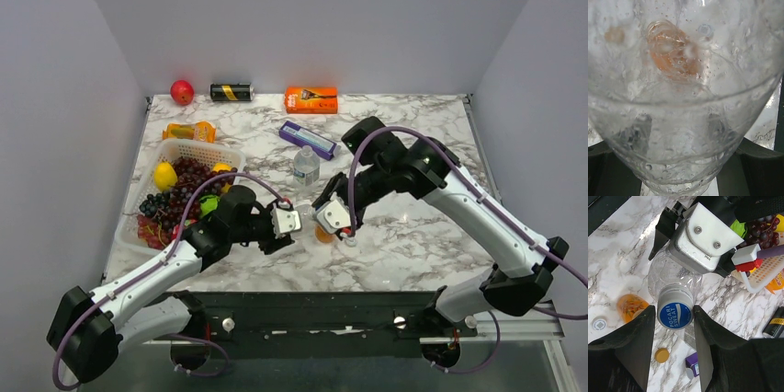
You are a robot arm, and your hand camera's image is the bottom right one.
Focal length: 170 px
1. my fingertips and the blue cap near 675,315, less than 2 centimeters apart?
yes
